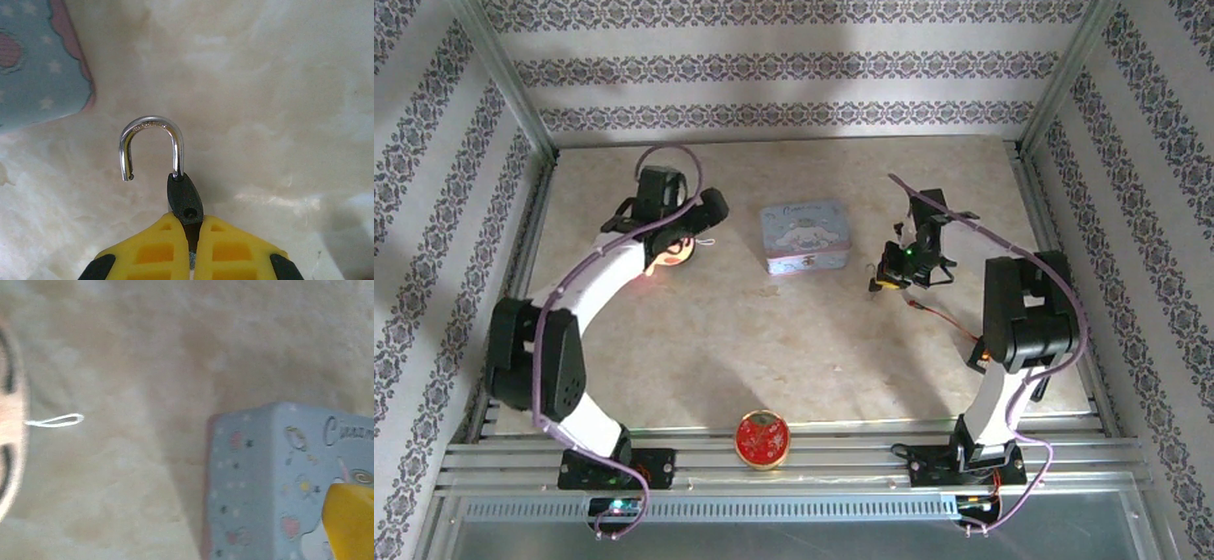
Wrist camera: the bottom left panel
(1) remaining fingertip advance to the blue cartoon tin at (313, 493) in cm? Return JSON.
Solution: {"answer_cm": 9.5}
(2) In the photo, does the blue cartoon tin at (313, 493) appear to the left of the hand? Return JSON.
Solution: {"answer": false}
